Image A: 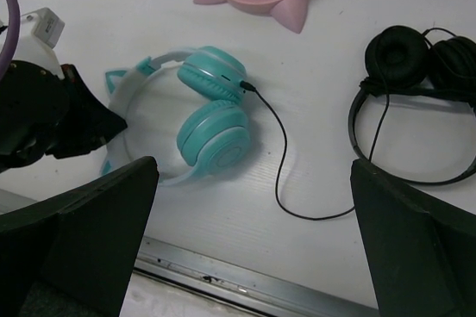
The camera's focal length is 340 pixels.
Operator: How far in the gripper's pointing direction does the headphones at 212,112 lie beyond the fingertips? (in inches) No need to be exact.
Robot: approximately 6 inches
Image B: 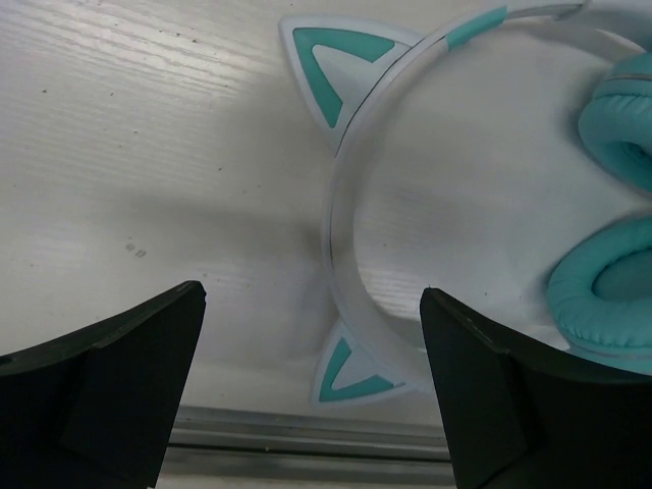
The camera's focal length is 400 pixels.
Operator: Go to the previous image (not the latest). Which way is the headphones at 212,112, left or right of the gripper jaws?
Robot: left
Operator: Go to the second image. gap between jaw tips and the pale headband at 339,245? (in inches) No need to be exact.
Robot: approximately 2 inches
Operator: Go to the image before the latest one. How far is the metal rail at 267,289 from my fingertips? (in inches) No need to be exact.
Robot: approximately 11 inches
